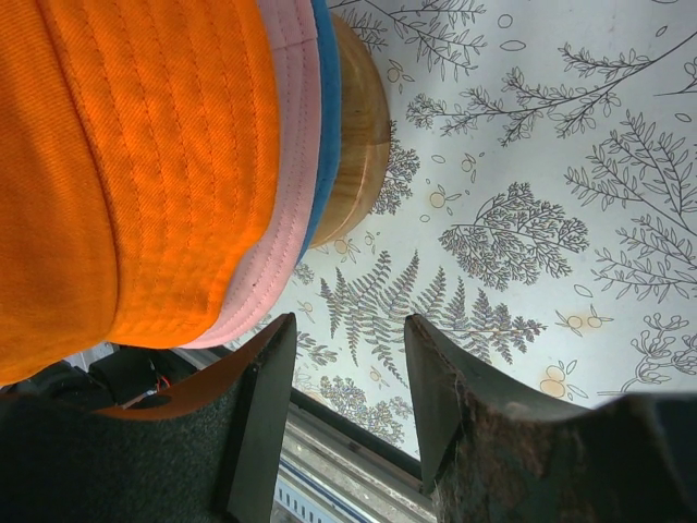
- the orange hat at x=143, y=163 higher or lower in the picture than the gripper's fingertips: higher
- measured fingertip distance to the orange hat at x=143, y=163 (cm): 8.2
